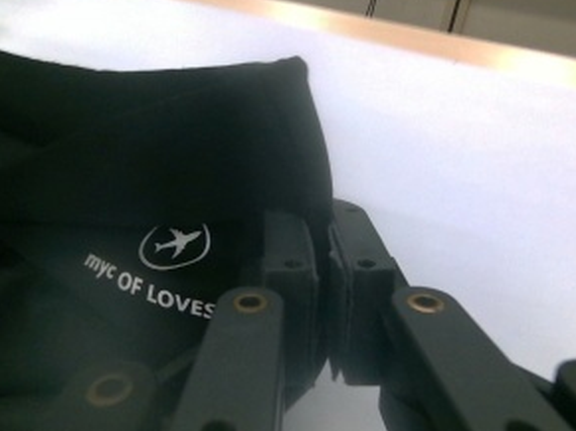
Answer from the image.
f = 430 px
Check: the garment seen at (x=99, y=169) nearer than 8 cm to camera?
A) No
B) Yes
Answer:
A
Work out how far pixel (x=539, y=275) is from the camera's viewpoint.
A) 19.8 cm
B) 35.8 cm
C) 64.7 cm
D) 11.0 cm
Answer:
A
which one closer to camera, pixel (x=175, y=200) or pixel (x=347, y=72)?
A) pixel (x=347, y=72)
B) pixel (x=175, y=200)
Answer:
B
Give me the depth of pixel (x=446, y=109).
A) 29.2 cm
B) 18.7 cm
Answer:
A
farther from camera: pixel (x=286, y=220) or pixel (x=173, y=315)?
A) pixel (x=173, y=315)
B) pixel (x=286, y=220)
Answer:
A
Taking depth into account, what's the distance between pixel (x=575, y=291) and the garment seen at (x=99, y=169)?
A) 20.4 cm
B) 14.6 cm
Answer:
A
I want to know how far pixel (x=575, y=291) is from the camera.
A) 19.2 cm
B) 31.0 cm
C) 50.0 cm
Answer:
A
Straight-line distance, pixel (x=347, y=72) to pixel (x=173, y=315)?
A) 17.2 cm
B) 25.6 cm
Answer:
B
